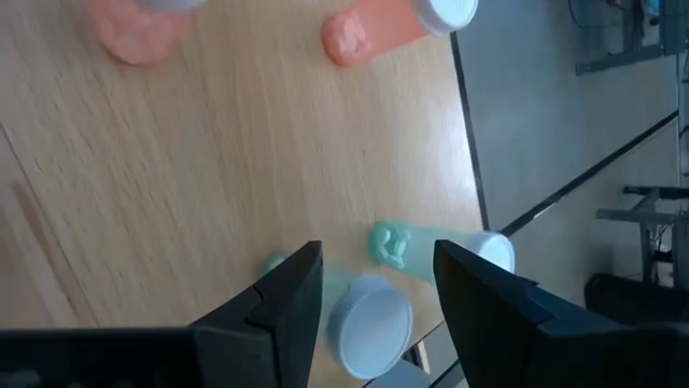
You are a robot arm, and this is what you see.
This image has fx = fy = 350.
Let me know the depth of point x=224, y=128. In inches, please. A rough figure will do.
5in
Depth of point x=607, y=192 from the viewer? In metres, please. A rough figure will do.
2.84m
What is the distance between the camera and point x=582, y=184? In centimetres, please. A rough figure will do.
257cm
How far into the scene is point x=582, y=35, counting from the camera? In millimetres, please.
2417mm
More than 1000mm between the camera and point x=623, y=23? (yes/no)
yes
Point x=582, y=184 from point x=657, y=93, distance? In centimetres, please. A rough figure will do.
177cm
